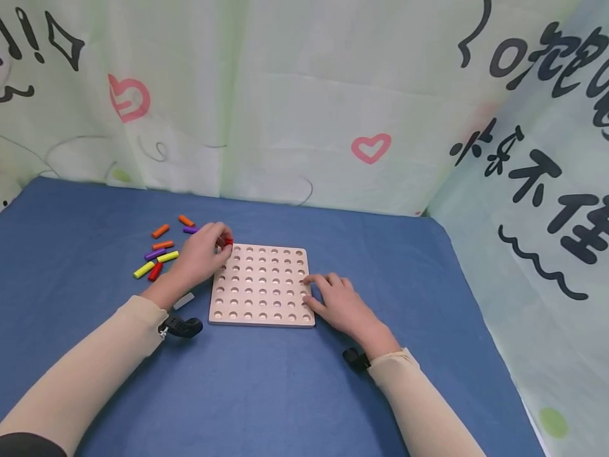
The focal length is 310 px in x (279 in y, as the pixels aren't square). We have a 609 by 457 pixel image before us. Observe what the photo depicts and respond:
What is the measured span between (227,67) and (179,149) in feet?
0.72

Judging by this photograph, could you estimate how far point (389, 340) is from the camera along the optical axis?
48.0cm

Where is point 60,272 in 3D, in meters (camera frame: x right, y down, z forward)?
(-0.442, 0.088, 0.514)

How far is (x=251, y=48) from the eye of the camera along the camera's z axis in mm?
493

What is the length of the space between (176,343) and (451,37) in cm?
72.4

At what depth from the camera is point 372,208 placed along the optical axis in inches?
32.03

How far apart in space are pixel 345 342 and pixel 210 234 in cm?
31.7

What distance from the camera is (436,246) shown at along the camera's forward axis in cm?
78.7

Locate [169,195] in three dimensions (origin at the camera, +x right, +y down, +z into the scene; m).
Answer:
(-0.329, -0.089, 0.718)

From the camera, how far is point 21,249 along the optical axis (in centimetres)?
52.6

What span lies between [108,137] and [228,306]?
434mm

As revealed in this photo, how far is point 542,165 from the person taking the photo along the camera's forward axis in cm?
58.2

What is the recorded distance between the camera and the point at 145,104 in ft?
1.90

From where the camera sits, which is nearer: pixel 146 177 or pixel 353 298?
pixel 353 298

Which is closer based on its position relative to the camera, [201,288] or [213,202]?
[201,288]

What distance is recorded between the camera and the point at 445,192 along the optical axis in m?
0.85

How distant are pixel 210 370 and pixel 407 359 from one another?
29.5 cm

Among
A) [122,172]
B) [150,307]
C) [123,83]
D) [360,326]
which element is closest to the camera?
[150,307]

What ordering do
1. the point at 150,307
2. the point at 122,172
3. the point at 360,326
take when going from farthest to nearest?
1. the point at 122,172
2. the point at 360,326
3. the point at 150,307

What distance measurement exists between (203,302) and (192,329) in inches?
3.74

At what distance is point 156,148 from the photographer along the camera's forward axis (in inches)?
25.24

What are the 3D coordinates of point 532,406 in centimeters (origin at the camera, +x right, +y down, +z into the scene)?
(37.2, 32.5, 55.8)

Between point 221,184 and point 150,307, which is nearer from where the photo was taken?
point 150,307
